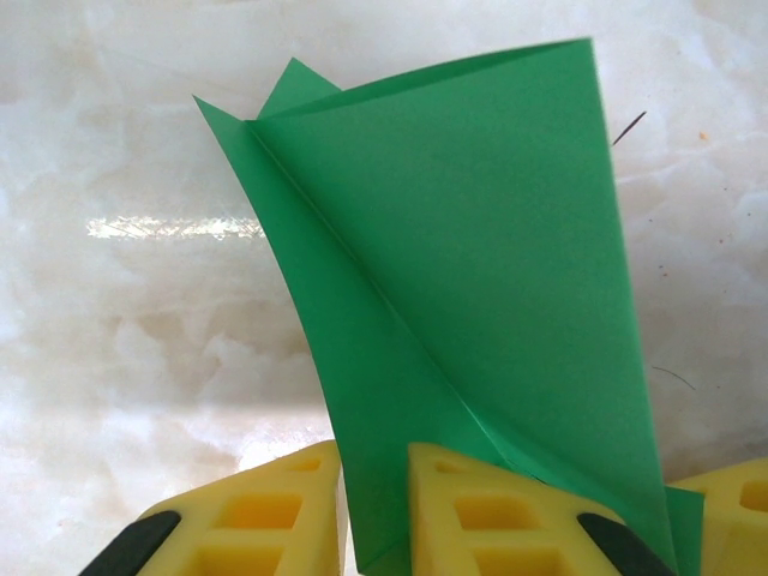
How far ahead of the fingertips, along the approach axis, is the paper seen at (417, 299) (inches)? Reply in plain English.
Only counting the approach direction, the paper seen at (417, 299) is forward of the fingertip plane by 0.3 in.
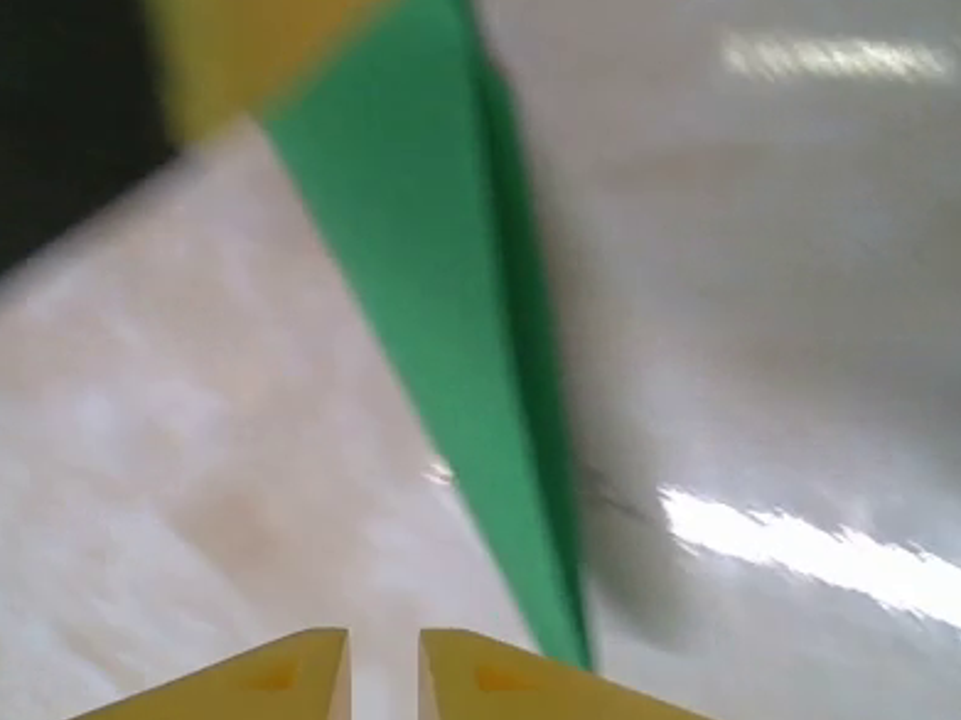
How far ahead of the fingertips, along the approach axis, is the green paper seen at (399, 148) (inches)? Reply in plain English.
Only counting the approach direction, the green paper is forward of the fingertip plane by 2.7 in.
